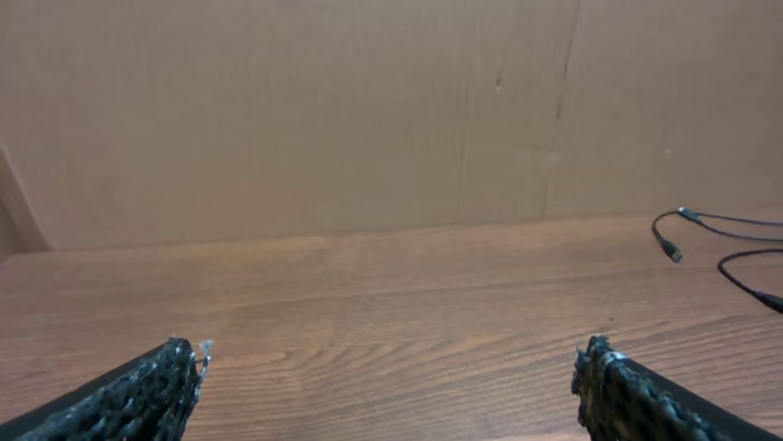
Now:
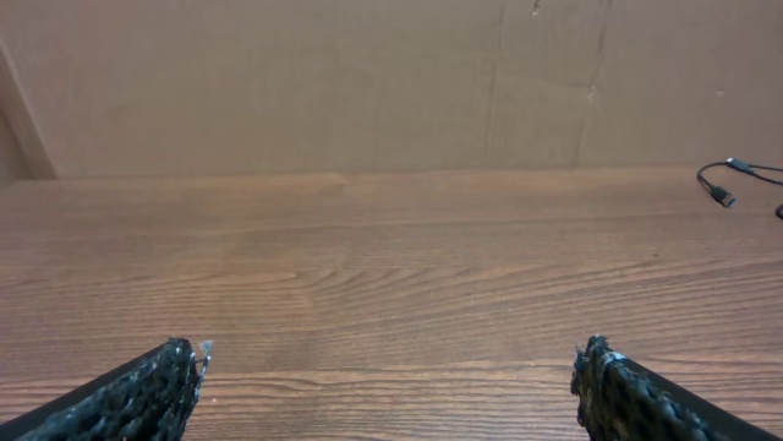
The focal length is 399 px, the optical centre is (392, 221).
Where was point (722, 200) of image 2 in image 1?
[672, 255]
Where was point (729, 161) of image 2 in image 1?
[681, 210]
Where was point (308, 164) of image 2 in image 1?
[293, 228]
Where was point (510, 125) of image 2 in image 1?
[481, 186]
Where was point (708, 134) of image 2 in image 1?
[661, 186]
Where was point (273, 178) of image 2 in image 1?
[260, 242]
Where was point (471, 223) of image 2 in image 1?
[446, 289]
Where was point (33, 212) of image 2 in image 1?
[29, 291]
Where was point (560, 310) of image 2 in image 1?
[525, 383]
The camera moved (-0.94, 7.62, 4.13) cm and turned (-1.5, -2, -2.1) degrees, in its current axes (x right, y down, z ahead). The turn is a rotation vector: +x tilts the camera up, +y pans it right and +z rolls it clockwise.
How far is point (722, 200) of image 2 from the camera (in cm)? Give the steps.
Match in image 1: (672, 255)
Lens distortion: small
Without the rotation = (672, 255) rotated by (1.5, 2, 2.1) degrees = (691, 256)
Shift in y = 256 - 200 = 56 px
Pixels from centre = 256 - 221 = 35 px
Depth = (focal length * move down - pixels from centre * move ahead) / shift = (399 * 7.62 - 35 * 4.13) / 56 = (3040.38 - 144.55) / 56 = 2895.83 / 56 = 51.7 cm
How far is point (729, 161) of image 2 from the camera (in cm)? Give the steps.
Match in image 1: (681, 210)
Lens distortion: small
Without the rotation = (681, 210) rotated by (1.5, 2, 2.1) degrees = (703, 210)
Shift in y = 210 - 161 = 49 px
Pixels from centre = 210 - 221 = -11 px
Depth = (focal length * move down - pixels from centre * move ahead) / shift = (399 * 7.62 - (-11) * 4.13) / 49 = (3040.38 - (-45.43)) / 49 = 3085.81 / 49 = 63.0 cm
